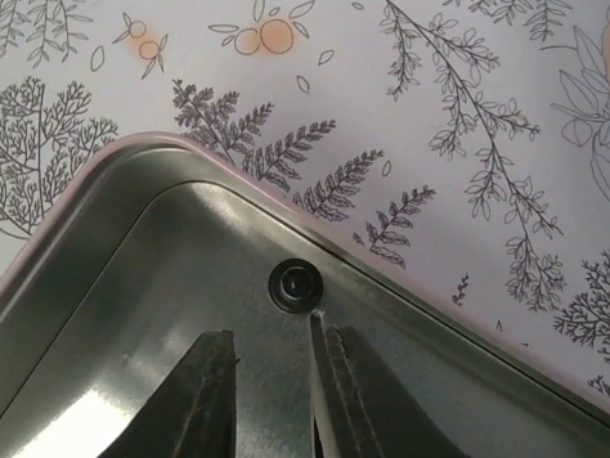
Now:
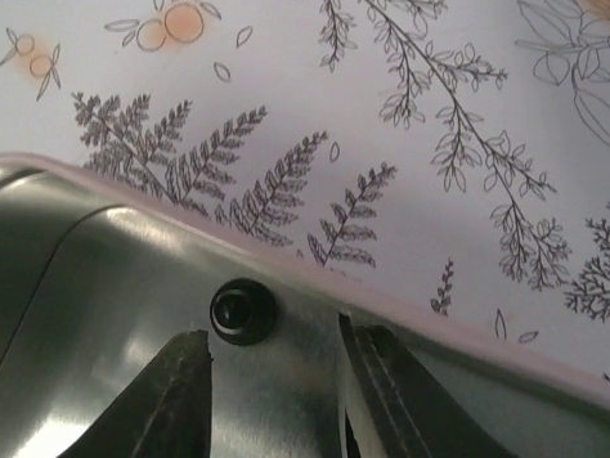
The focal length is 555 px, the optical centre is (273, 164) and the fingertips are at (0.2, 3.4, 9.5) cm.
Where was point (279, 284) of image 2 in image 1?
[327, 268]
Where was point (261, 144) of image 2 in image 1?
[327, 151]
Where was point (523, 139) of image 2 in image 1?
[543, 186]
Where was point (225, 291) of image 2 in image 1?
[290, 266]
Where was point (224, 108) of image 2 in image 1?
[300, 115]
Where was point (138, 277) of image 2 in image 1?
[204, 249]
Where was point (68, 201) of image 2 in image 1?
[171, 172]
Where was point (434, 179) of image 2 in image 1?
[465, 205]
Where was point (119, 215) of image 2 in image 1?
[200, 189]
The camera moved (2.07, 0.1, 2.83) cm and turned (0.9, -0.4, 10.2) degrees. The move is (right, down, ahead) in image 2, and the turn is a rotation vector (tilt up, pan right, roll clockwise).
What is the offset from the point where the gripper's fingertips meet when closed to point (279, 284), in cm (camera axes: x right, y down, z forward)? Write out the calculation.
Match in image 1: (327, 268)
Lens distortion: small
Without the rotation = (327, 268) rotated by (-0.9, 0.4, -10.2) degrees = (349, 265)
Disparity in x = 349 - 279 = 70 px
Pixels from centre = 349 - 273 = 76 px
Depth = (focal length * move right - pixels from centre * move ahead) / disparity = (555 * 2.07 - 76 * 2.83) / 70 = (1148.85 - 215.08) / 70 = 933.77 / 70 = 13.3 cm
Right of the camera = (x - centre x) * depth / focal length = (279 - 273) * 13.3 / 555 = 0.1 cm
Down from the camera = (y - centre y) * depth / focal length = (284 - 164) * 13.3 / 555 = 2.9 cm
From the fingertips = (right, down, depth) - fingertips = (0.1, 2.9, 13.3) - (0.2, 3.4, 9.5) = (-0.1, -0.5, 3.8) cm
Between the fingers? no
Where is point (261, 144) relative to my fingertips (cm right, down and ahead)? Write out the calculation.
Match in image 1: (327, 151)
Lens distortion: small
Without the rotation = (327, 151) rotated by (-0.9, 0.4, -10.2) degrees = (328, 150)
Disparity in x = 328 - 261 = 67 px
Pixels from centre = 328 - 273 = 55 px
Depth = (focal length * move right - pixels from centre * move ahead) / disparity = (555 * 2.07 - 55 * 2.83) / 67 = (1148.85 - 155.65) / 67 = 993.2 / 67 = 14.8 cm
Right of the camera = (x - centre x) * depth / focal length = (261 - 273) * 14.8 / 555 = -0.3 cm
Down from the camera = (y - centre y) * depth / focal length = (144 - 164) * 14.8 / 555 = -0.5 cm
From the fingertips = (right, down, depth) - fingertips = (-0.3, -0.5, 14.8) - (0.2, 3.4, 9.5) = (-0.5, -3.9, 5.3) cm
Between the fingers? no
